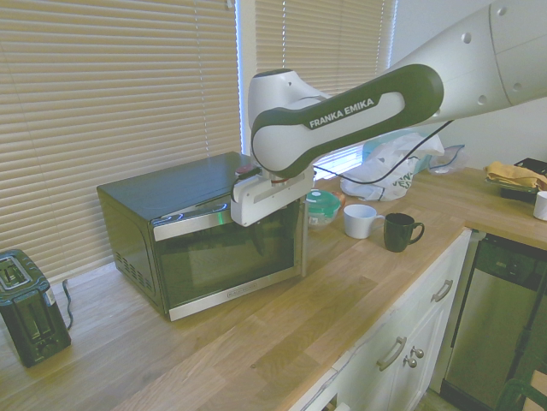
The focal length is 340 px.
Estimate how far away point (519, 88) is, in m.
0.34
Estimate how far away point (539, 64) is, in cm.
32.1
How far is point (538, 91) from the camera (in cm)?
34.4
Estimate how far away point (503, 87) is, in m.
0.35
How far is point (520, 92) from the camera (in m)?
0.35
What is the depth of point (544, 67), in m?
0.32
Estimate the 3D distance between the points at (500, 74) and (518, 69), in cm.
1.5
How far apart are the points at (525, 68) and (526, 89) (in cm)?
2.6
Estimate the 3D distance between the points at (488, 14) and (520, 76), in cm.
7.1
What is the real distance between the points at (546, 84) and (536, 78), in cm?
1.4
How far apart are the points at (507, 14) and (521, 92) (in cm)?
7.5
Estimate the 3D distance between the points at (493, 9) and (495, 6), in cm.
0.5
